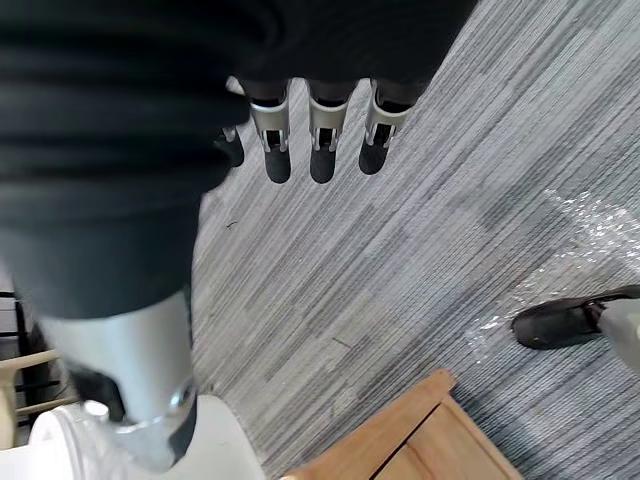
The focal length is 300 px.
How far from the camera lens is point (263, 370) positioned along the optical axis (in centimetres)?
91.5

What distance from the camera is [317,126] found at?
0.14 m

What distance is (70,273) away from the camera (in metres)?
0.07

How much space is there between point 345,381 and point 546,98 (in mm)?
706

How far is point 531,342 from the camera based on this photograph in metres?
0.51

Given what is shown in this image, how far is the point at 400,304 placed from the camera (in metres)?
0.66

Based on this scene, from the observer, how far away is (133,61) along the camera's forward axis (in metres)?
0.05

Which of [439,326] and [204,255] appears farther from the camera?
[204,255]

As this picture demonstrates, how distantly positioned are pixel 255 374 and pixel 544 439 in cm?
71.8

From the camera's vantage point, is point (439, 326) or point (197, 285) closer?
point (439, 326)

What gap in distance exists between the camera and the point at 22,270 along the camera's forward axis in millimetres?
67

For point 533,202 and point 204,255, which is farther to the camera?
point 204,255

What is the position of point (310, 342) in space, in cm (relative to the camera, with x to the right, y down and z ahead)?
(-0.4, 24.2, 80.4)

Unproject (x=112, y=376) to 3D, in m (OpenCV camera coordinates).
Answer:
(-0.050, 0.031, 0.075)

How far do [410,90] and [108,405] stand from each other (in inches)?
4.77

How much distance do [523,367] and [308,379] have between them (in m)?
0.49

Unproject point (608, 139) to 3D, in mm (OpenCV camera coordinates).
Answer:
(480, -182, 481)

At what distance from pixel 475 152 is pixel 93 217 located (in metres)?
0.67

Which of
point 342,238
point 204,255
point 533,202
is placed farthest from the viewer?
point 204,255

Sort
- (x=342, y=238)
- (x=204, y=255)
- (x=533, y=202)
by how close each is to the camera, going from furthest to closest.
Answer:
(x=204, y=255) > (x=342, y=238) > (x=533, y=202)

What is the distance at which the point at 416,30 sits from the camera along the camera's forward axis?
62 millimetres

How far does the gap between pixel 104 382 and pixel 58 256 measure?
3.4 cm

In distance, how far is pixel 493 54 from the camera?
57.3cm
